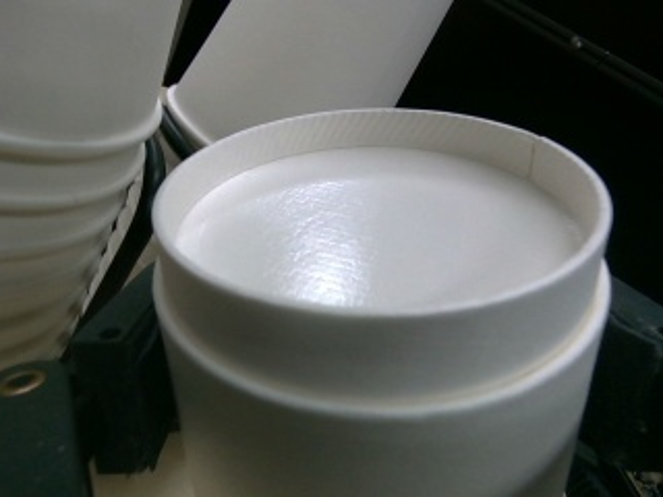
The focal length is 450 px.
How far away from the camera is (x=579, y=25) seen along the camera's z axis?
1.030m

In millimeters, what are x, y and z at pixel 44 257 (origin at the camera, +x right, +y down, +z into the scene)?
(-72, 2, 111)

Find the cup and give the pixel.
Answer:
[380, 311]

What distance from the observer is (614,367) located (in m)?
0.072

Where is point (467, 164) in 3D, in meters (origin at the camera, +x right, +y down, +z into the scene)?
(0.029, -0.018, 0.096)

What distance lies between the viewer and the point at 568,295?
2.15 inches

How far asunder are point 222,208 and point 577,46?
46.88 inches

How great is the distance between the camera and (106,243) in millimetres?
134

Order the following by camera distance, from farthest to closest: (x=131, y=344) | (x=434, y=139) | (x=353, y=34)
(x=353, y=34)
(x=434, y=139)
(x=131, y=344)

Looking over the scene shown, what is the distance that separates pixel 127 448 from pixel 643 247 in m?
1.201

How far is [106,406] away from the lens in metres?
0.068

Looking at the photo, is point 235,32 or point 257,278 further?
point 235,32

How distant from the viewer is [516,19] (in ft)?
3.577

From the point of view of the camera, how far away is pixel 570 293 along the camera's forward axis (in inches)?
2.15

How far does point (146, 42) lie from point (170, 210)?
0.159ft

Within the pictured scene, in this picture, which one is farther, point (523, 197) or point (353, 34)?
point (353, 34)

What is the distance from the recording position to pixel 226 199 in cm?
8.6

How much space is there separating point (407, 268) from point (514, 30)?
49.02 inches
